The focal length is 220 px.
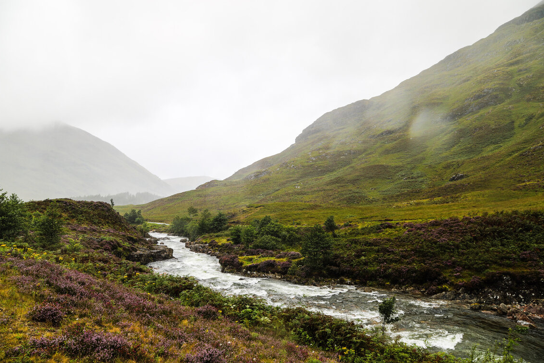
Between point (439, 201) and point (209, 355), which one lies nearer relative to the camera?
point (209, 355)

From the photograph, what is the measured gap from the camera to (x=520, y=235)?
28798mm

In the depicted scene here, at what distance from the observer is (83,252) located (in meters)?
24.2

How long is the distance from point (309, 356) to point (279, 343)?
1.66 metres

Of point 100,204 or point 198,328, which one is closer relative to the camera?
point 198,328

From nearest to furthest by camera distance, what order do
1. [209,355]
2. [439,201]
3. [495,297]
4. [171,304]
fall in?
[209,355] < [171,304] < [495,297] < [439,201]

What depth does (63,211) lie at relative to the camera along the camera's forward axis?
44550mm

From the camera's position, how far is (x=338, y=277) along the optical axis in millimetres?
33342

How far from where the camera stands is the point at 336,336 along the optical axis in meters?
13.4

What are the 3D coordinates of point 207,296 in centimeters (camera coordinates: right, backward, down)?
(-472, -1635, 852)

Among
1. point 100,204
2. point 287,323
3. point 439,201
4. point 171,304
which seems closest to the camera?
point 171,304

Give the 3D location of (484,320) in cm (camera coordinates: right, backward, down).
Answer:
(1972, -1987, 1284)

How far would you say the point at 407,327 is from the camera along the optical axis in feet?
61.1

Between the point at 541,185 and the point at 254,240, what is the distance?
70.8 metres

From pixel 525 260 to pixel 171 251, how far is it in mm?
56318

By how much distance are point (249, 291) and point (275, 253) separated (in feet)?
53.9

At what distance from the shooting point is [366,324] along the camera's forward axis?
19391mm

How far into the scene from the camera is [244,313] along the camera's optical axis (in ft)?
50.2

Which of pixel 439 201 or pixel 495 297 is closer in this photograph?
pixel 495 297

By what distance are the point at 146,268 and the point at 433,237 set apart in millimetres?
41430

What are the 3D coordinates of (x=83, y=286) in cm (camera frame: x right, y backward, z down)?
(-958, -1142, 538)

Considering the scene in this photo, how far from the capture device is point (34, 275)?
1106 centimetres

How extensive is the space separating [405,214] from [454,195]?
23.7 metres
